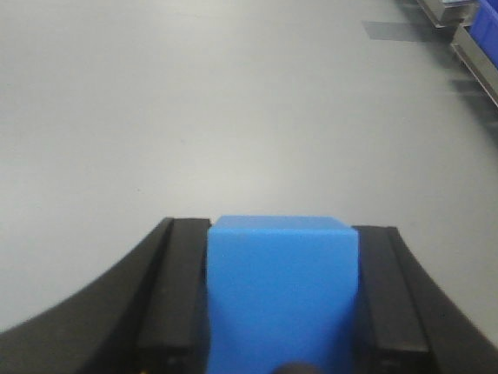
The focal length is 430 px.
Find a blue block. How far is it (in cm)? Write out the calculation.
Position in the image: (282, 271)
Endpoints: (209, 300), (354, 302)
Apparent size = √((354 - 209)² + (302 - 300)²) = 145 px
Actual size ≈ 3.3 cm
Depth = focal length × actual size / apparent size = 430 × 3.3 / 145 = 9.8 cm
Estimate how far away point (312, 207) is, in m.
1.306
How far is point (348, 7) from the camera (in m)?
2.118
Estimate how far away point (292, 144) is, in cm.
141.9
